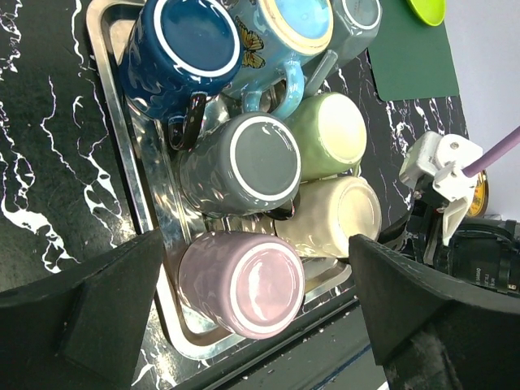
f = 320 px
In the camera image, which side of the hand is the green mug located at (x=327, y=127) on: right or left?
right

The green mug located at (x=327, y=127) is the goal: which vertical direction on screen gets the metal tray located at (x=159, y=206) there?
up

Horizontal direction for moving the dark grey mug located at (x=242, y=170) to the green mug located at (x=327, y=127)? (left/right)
right

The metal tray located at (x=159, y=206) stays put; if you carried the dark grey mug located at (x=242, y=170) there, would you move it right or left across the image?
left

